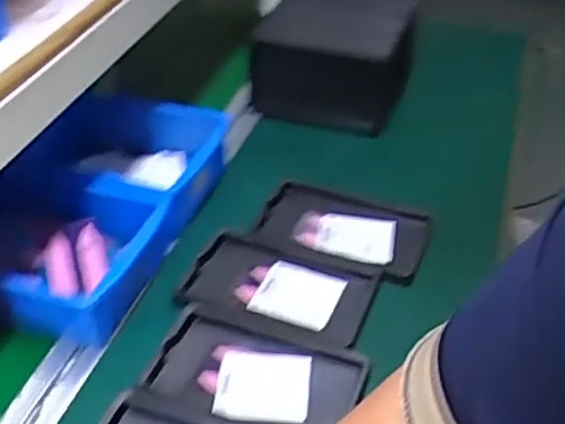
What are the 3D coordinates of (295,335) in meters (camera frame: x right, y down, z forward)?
(0.010, 0.101, 0.581)

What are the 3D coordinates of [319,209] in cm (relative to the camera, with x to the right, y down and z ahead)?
(3.6, -0.3, 69.7)

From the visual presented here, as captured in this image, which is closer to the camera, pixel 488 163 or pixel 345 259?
pixel 345 259

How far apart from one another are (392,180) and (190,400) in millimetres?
668

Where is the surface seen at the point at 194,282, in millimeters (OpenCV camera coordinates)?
(-78, 62, 628)

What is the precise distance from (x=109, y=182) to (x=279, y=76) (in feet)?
1.156

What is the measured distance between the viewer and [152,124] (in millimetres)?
743

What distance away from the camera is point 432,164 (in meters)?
1.118

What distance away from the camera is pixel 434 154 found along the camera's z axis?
1100 millimetres

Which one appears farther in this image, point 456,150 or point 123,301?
point 456,150

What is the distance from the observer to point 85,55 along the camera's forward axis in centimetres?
76.0

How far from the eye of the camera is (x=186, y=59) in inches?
41.80

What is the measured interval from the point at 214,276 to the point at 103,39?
11.39 inches

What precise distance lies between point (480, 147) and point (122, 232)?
2.248 ft

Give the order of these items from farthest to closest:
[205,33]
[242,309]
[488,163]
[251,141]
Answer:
[488,163] → [205,33] → [251,141] → [242,309]

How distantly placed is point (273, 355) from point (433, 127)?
0.594 meters

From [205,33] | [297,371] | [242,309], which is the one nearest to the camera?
[297,371]

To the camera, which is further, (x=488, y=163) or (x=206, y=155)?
(x=488, y=163)

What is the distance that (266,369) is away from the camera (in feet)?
1.818

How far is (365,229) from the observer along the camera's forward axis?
673 mm

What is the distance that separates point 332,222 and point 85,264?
0.754 feet

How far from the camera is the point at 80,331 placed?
57.2 centimetres

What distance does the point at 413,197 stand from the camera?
1.158 meters
